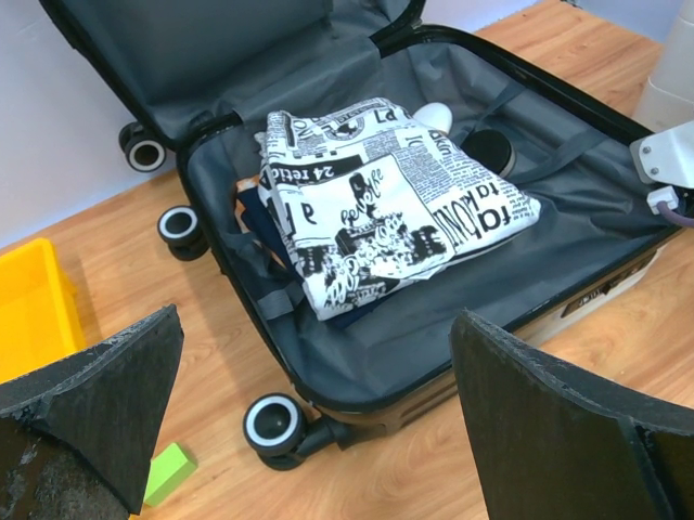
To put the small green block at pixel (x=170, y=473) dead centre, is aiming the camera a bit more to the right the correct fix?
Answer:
no
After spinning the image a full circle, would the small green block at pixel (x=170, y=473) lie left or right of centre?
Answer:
left
